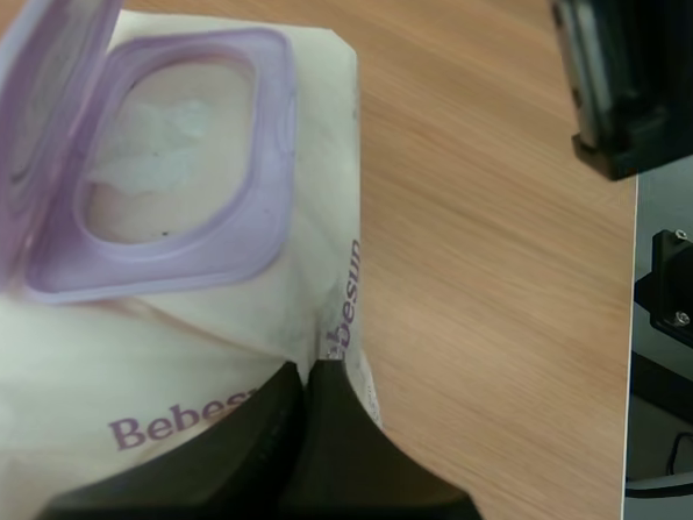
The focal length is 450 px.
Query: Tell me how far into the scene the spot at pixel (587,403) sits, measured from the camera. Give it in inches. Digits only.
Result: 8.1
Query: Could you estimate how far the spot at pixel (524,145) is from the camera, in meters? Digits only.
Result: 0.301
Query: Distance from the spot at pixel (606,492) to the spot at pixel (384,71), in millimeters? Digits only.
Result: 272
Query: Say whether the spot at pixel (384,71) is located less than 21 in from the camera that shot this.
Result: Yes
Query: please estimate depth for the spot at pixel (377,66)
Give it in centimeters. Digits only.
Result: 30.9
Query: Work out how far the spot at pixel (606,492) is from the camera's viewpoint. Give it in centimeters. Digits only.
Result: 18.4
